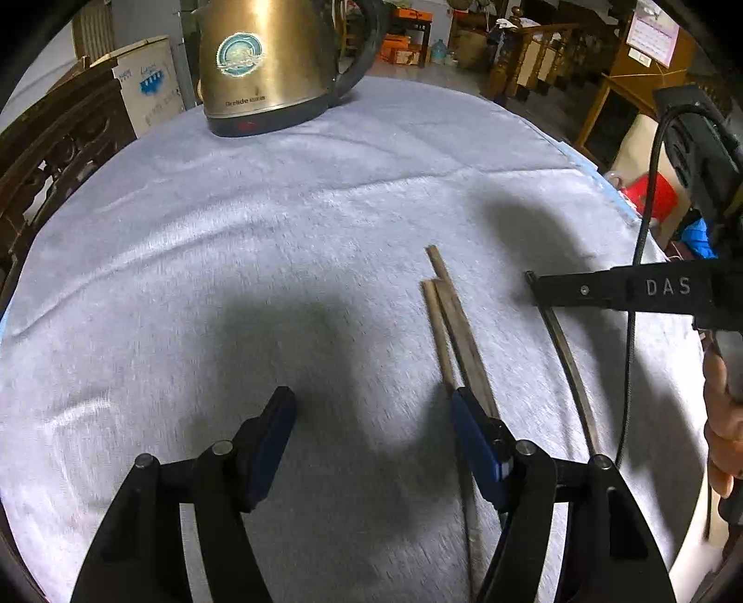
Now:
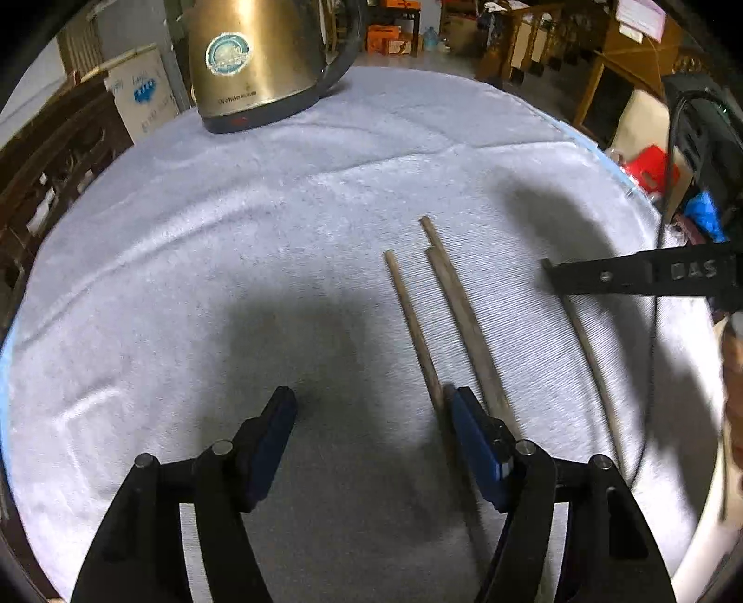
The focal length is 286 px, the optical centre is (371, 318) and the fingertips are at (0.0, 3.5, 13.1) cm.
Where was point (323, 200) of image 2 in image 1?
[329, 220]
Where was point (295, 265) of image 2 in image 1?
[297, 288]
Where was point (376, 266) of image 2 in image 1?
[382, 296]
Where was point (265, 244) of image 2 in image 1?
[267, 262]
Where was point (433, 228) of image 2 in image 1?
[440, 258]
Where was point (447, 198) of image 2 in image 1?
[455, 226]
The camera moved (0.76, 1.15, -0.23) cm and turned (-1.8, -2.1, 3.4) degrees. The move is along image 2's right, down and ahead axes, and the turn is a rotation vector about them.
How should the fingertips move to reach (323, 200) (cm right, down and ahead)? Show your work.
Same point in image 1: (329, 220)
Lens distortion: too large to triangulate
Depth by eye ≈ 18.6 cm
Right of the camera ≈ -3.3 cm
Down from the camera ≈ -8.3 cm
Offset = (right, down, depth) − fingertips = (-3.3, -8.3, 18.6) − (0.0, 3.5, 13.1) = (-3.3, -11.8, 5.5) cm
Between the fingers? no
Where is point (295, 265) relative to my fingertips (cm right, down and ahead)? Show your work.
Same point in image 1: (297, 288)
Lens distortion: too large to triangulate
Depth by eye ≈ 16.1 cm
Right of the camera ≈ -4.5 cm
Down from the camera ≈ -3.1 cm
Offset = (right, down, depth) − fingertips = (-4.5, -3.1, 16.1) − (0.0, 3.5, 13.1) = (-4.5, -6.6, 3.0) cm
Between the fingers? no
